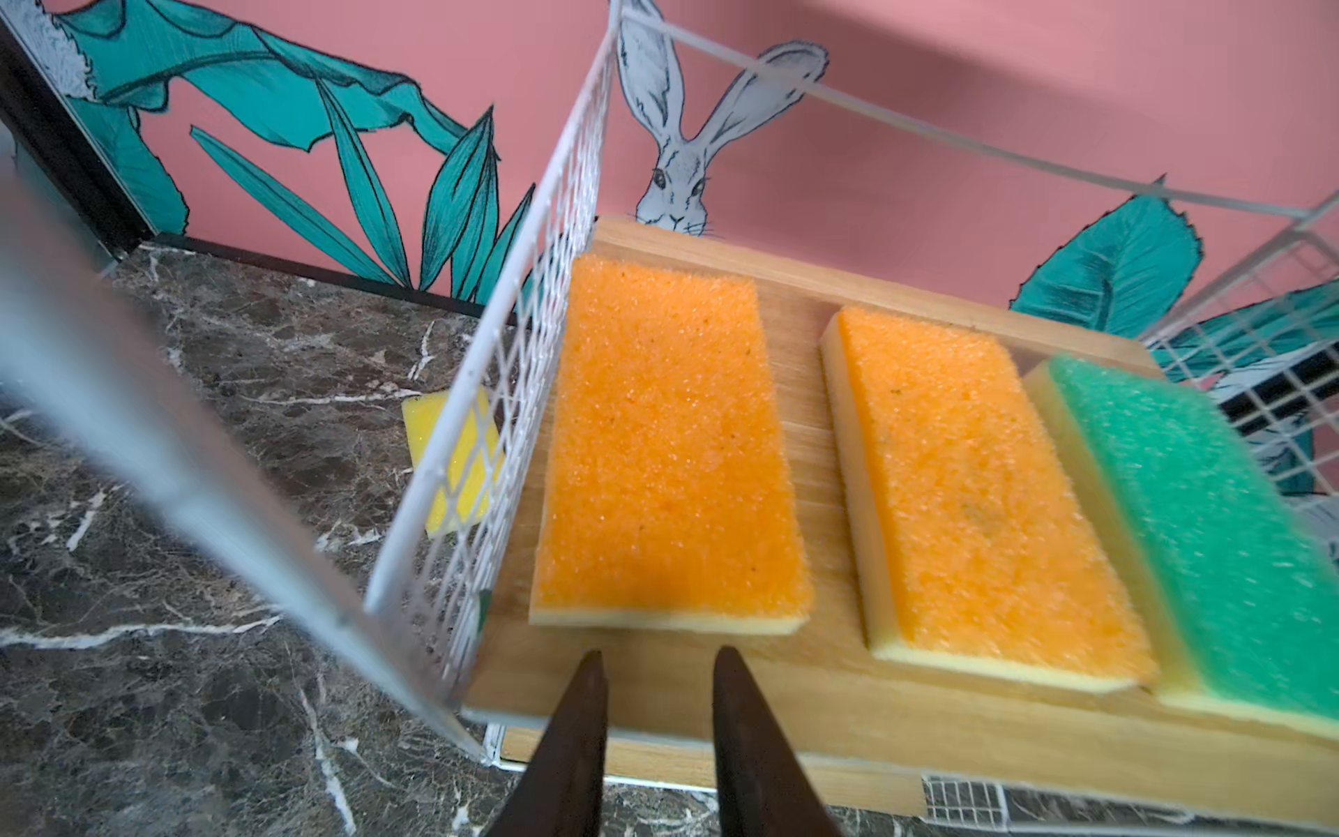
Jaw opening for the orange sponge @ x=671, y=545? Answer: 6.7 centimeters
